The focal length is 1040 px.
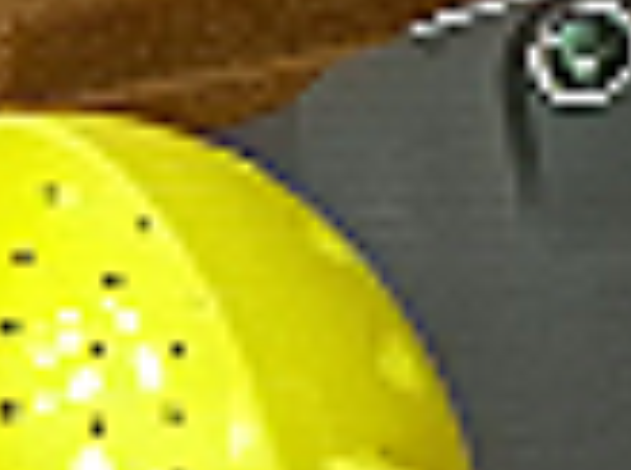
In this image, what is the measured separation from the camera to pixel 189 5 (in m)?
1.015

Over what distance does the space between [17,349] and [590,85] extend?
37.0 cm

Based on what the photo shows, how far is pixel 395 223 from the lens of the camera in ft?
1.842

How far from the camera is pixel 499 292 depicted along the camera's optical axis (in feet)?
1.722

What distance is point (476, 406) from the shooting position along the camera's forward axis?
518 millimetres

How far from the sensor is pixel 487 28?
1.818ft

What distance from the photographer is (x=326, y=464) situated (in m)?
0.143

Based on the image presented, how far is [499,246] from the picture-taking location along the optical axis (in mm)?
532

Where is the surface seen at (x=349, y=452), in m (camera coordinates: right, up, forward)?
(0.005, -0.031, 0.147)

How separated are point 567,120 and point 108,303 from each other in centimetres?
35.7

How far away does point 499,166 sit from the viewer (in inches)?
21.14

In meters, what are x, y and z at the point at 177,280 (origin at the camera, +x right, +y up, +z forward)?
(-0.028, -0.009, 0.206)

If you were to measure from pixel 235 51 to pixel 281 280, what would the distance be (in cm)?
83.5

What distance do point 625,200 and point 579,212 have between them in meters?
0.022

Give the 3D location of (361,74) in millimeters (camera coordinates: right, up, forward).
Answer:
(25, 91, 594)

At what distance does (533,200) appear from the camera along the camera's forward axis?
0.525m

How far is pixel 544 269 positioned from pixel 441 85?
116 mm

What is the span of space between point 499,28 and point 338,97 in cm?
10.1
